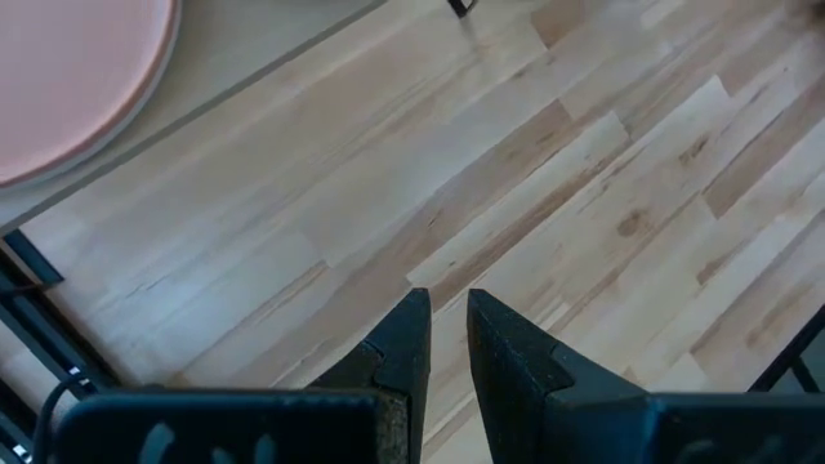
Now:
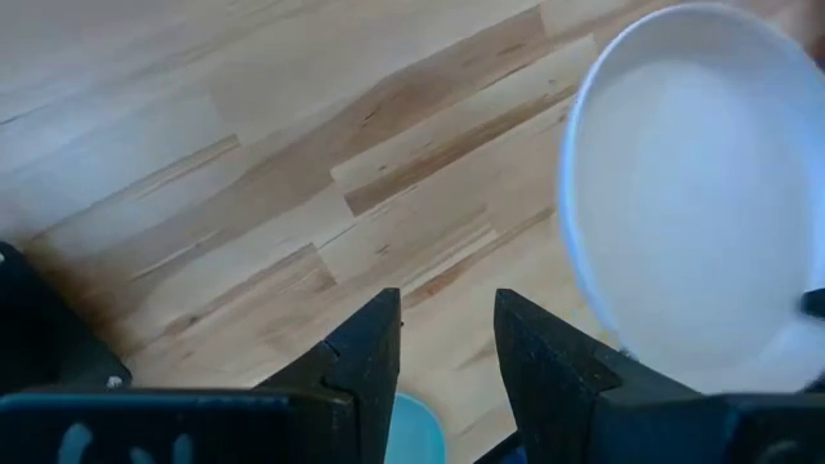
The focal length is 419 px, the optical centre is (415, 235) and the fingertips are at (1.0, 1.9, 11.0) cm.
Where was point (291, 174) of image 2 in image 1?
[374, 284]
